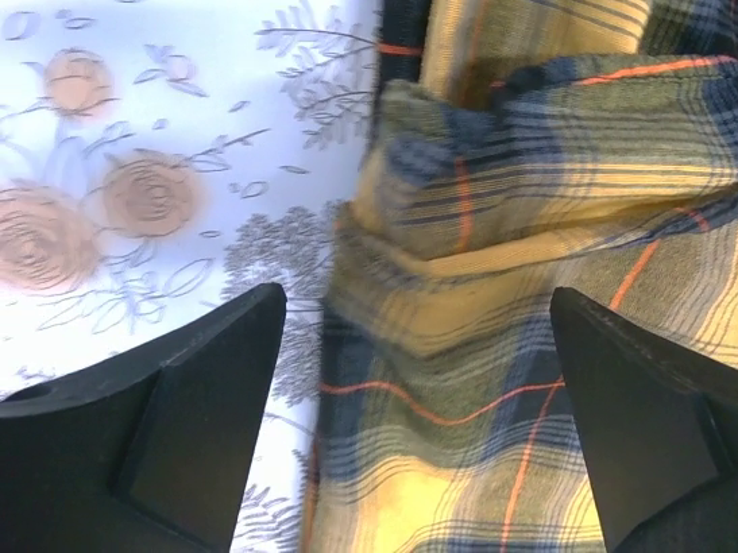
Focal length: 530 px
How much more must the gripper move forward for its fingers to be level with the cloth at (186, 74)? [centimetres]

Approx. 5.9 cm

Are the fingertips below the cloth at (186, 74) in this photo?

Yes

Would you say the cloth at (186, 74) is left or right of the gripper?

Left

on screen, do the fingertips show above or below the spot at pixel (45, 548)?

Above

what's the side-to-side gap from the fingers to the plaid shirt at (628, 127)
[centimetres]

Right 5.4 cm

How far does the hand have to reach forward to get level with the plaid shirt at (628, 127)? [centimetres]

Approx. 2.5 cm

